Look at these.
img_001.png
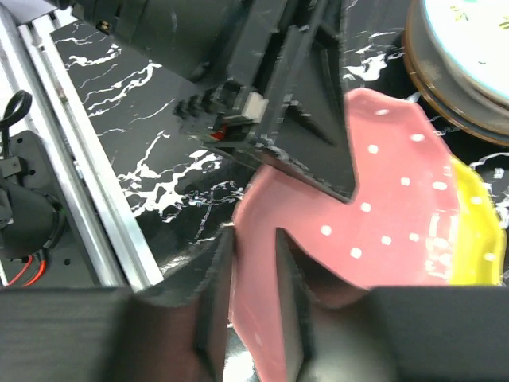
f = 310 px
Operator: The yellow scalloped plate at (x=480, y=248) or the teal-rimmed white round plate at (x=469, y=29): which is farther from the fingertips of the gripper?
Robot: the teal-rimmed white round plate
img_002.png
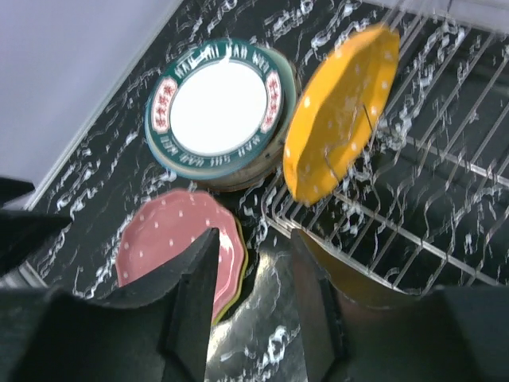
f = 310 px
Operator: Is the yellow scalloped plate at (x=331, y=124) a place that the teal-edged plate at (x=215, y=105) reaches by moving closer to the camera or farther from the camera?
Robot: closer
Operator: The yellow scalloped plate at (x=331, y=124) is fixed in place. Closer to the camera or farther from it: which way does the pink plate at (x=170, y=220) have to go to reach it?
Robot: closer
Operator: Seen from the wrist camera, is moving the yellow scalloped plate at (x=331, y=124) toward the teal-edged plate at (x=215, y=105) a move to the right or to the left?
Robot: left
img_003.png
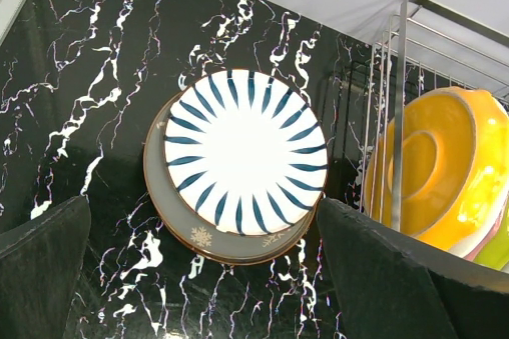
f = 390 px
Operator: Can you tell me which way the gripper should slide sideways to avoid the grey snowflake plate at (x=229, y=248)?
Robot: left
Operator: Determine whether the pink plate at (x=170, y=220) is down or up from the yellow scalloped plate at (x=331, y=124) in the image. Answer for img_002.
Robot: down
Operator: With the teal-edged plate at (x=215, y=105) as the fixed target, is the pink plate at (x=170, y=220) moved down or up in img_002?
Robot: up
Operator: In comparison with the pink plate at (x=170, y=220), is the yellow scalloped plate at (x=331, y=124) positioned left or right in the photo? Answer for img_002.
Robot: right
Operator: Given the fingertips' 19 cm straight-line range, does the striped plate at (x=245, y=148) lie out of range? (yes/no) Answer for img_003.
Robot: yes
